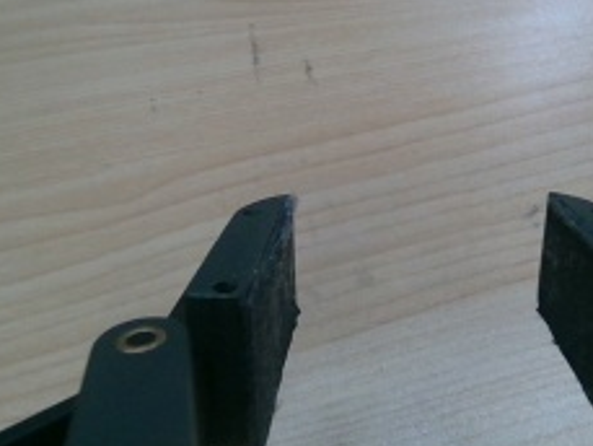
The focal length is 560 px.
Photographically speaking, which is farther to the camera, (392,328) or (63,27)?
(63,27)

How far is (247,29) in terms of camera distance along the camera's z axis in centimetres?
25.3

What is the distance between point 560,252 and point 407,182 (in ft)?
0.330

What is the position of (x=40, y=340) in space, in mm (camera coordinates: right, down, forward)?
(-75, 34, 175)

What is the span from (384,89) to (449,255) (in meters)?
0.080

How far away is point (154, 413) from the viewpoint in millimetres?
59

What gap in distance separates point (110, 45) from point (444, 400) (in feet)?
0.681

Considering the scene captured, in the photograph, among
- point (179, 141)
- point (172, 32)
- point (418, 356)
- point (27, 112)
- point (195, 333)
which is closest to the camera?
point (195, 333)

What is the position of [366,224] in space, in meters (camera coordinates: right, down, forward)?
(0.023, 0.000, 0.184)

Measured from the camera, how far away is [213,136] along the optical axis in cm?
21.6

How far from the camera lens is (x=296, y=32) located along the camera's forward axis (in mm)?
248

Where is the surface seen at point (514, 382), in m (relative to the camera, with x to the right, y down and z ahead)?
(0.059, 0.043, 0.147)

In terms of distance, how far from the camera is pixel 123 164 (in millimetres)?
214

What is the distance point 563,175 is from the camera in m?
0.184

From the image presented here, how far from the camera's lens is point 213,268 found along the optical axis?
82 mm

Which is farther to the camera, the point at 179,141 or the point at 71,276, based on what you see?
the point at 179,141

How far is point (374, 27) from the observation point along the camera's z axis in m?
0.244

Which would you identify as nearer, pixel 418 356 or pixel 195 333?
pixel 195 333

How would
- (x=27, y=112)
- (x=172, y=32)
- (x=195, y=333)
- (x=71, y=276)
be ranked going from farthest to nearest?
(x=172, y=32)
(x=27, y=112)
(x=71, y=276)
(x=195, y=333)

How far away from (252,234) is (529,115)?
151 mm

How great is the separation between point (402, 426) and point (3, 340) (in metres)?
0.119

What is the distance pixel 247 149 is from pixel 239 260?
5.17 inches

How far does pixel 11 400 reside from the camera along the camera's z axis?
0.165 meters
